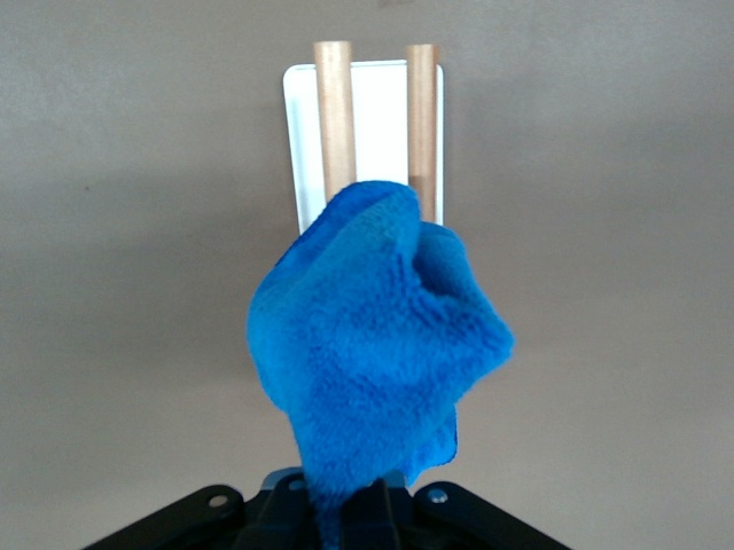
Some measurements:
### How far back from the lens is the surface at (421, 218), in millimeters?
228 millimeters

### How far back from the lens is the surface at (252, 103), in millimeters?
302 millimeters

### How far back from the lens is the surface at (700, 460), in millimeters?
449 millimeters

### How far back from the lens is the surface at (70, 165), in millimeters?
309 millimeters

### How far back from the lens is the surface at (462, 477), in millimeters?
436 millimeters

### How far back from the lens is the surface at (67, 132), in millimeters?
301 millimeters

